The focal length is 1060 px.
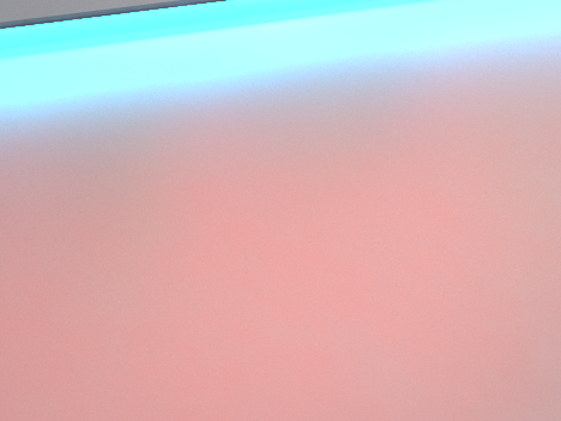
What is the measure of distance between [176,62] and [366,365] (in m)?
1.10

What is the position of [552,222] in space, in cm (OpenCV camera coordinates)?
(50, 2, 200)

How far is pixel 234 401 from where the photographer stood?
1554mm

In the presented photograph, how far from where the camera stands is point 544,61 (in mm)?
2603

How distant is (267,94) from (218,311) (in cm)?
78

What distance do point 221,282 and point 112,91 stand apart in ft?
2.42

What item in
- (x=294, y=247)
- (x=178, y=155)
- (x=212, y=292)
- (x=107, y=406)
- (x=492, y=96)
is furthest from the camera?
(x=492, y=96)

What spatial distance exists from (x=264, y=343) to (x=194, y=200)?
1.38 ft

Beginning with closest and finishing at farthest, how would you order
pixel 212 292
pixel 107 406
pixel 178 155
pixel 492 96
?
1. pixel 107 406
2. pixel 212 292
3. pixel 178 155
4. pixel 492 96

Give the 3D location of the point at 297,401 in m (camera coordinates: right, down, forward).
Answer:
(0.02, 0.27, 1.56)

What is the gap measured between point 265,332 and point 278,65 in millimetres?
985

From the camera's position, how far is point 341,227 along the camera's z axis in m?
1.94

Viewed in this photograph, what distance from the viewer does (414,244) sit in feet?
6.27

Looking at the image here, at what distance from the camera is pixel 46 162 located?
2.08 metres

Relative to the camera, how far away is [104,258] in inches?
71.8

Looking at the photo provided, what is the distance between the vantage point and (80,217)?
1.92m

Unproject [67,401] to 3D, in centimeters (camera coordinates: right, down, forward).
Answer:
(-30, 27, 153)

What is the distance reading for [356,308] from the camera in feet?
5.74

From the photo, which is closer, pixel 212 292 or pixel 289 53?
pixel 212 292

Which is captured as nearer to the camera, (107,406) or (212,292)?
(107,406)

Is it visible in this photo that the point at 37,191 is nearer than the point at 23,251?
No

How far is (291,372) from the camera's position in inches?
63.5

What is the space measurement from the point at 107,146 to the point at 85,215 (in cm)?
25
